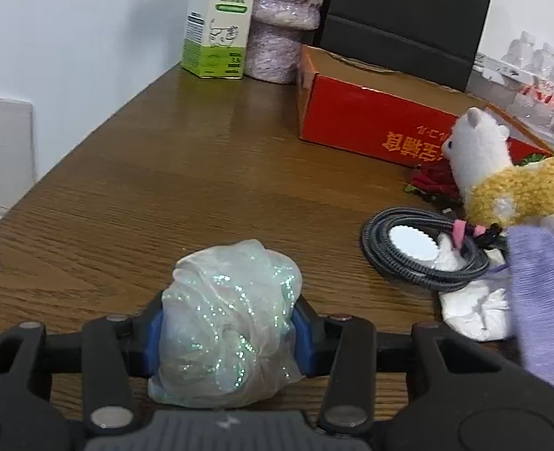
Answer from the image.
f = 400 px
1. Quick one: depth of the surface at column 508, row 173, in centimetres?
Its depth is about 28.4cm.
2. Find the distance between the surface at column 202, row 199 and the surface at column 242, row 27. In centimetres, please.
Roughly 37.1cm in a straight line.
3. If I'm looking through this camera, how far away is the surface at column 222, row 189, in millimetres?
Maybe 288mm.
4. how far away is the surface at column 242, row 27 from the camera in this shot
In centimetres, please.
About 52.7cm.
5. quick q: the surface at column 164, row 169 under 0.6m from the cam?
yes
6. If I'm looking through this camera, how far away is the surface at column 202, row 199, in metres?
Close to 0.271m.
